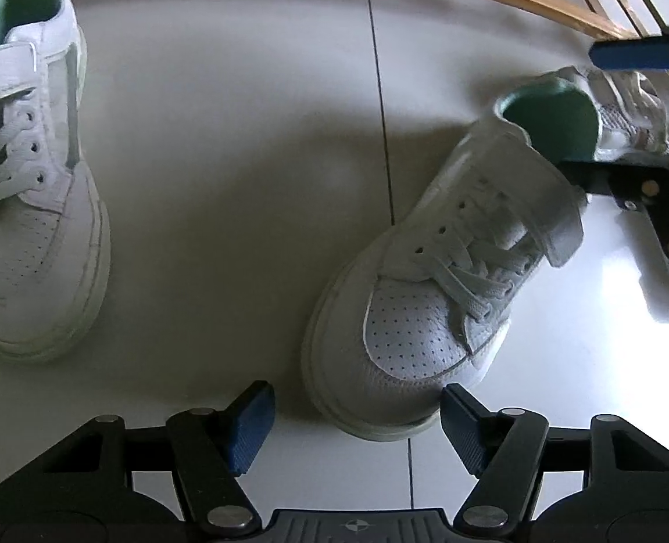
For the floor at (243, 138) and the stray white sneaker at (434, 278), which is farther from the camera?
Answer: the floor
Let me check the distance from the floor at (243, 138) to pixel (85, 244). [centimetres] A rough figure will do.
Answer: about 9cm
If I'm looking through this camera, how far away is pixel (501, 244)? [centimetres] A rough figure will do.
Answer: about 16cm
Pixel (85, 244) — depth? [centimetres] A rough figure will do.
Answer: about 16cm
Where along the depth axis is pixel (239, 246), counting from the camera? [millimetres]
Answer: about 193mm
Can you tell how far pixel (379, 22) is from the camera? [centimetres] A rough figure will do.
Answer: about 25cm
